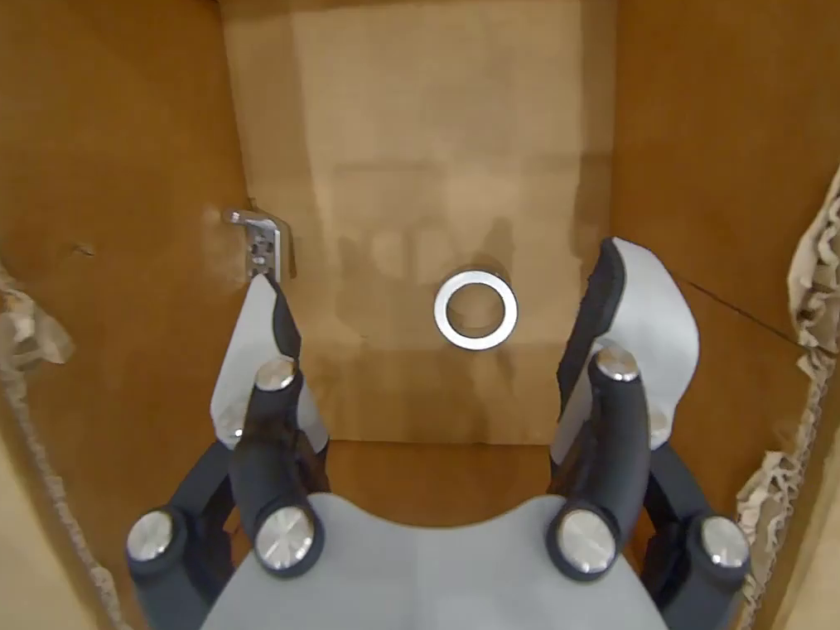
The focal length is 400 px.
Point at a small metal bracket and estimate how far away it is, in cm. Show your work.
Position in the image: (268, 238)
Endpoints: (251, 210), (281, 282)
Apparent span = sqrt((281 - 251)^2 + (282 - 210)^2) = 78 px
Real span: about 4.5 cm
Depth = focal length * real span / apparent span = 400 * 4.5 / 78 = 23.1 cm
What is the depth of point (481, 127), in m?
0.22
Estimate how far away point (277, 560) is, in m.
0.05
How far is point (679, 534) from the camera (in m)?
0.07
